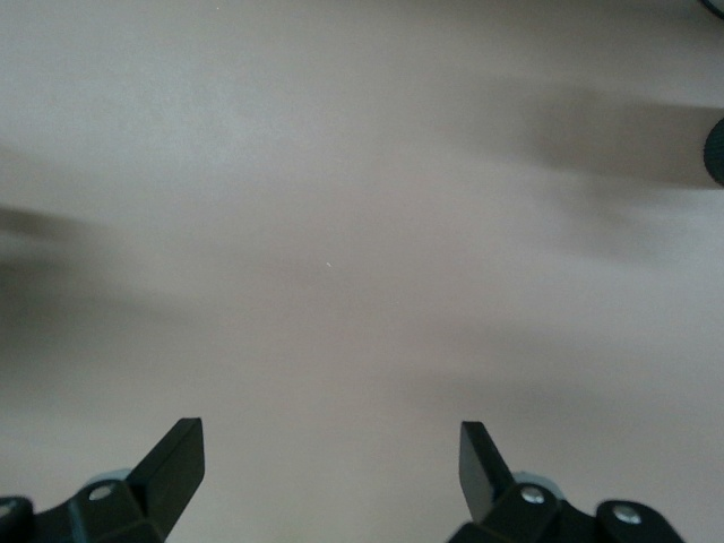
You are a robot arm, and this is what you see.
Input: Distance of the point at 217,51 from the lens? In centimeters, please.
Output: 52.6cm
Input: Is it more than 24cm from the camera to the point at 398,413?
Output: Yes
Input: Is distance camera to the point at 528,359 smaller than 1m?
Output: Yes
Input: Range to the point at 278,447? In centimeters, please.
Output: 60.7cm
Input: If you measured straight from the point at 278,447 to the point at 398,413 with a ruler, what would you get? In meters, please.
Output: 0.174m
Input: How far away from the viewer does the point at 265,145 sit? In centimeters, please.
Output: 54.3cm
